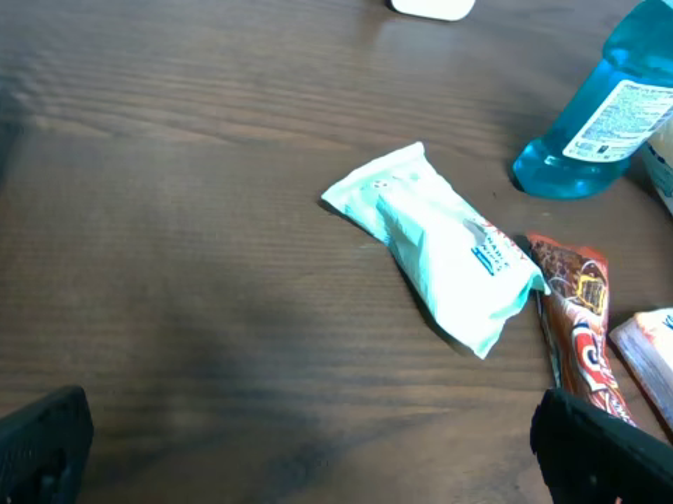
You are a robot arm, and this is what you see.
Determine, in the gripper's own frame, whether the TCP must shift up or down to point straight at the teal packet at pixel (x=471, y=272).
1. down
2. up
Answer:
1
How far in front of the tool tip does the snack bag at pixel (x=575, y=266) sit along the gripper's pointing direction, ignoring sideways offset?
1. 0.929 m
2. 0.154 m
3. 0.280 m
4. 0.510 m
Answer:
2
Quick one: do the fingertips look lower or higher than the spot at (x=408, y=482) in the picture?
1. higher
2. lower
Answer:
1
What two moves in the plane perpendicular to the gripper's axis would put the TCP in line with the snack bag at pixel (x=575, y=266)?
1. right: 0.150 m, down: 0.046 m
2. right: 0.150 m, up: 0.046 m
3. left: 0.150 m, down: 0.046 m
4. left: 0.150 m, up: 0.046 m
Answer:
1
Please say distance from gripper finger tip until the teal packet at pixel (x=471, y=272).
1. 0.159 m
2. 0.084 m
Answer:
1
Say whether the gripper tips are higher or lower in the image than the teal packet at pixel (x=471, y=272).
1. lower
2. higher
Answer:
1
